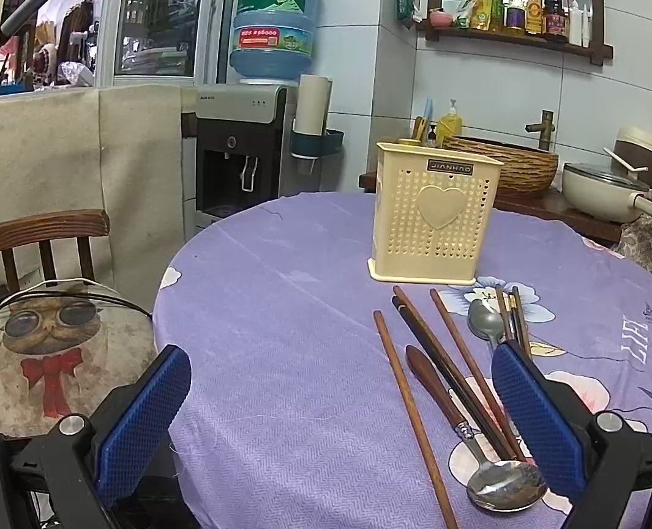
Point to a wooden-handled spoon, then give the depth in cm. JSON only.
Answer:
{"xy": [472, 437], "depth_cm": 22.2}

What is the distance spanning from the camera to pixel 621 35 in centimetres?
87.4

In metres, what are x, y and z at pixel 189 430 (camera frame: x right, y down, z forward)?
(-0.093, 0.114, 0.225)

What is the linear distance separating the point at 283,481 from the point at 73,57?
1194 mm

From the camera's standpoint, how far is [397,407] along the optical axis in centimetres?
25.1

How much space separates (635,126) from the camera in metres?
0.975

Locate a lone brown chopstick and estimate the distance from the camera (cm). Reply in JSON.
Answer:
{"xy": [415, 419], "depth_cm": 23.8}

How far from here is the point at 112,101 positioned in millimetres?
820

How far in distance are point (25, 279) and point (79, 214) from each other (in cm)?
40.0

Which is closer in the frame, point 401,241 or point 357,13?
point 401,241

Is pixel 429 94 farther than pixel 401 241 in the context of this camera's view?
Yes

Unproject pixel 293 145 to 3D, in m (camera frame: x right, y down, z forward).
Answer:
(-0.093, -0.331, 1.013)

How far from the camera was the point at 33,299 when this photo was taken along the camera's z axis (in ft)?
1.610

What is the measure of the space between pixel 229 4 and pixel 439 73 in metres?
0.843

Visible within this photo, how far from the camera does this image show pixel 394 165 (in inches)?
15.15

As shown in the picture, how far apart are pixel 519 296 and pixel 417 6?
1.330 metres

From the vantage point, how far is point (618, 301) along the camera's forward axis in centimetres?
39.1

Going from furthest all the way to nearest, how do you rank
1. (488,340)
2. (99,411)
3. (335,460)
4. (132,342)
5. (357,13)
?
(357,13) > (132,342) > (488,340) > (335,460) > (99,411)

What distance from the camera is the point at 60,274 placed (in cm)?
81.1

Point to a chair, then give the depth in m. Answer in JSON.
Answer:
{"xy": [49, 364], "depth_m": 0.373}
